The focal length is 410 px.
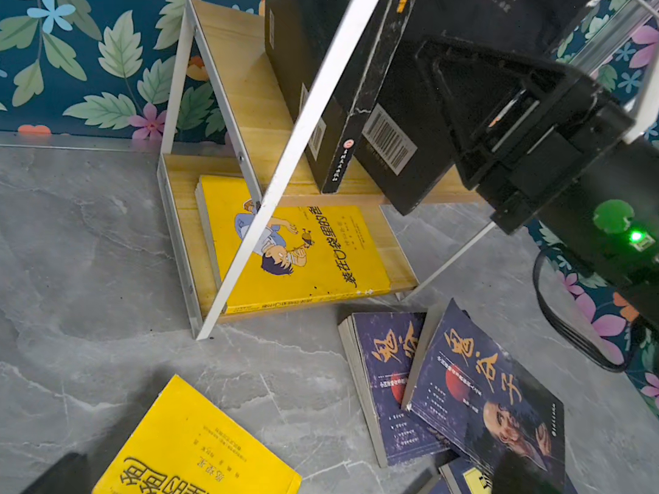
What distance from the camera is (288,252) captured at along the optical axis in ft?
1.447

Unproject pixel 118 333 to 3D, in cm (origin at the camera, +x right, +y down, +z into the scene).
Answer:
(-19.6, 7.4, 36.2)

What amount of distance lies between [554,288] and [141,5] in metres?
0.754

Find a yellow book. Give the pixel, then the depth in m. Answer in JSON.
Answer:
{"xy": [297, 253], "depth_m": 0.446}

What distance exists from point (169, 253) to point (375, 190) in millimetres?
246

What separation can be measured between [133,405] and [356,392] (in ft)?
0.743

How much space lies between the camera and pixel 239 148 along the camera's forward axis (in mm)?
264

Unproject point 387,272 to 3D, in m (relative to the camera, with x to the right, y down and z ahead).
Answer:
(0.066, 0.029, 0.498)

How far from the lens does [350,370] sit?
46.1cm

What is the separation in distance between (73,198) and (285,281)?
23.7 centimetres

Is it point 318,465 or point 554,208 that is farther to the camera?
point 318,465

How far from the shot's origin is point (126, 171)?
458mm

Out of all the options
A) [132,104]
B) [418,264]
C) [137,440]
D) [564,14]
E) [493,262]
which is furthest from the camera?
[493,262]

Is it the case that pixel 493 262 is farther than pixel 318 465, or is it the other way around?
pixel 493 262

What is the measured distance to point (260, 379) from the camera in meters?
0.405

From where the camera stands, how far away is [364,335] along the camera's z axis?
0.458 meters

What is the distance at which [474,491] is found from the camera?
438mm

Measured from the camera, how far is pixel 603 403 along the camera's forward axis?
0.654m
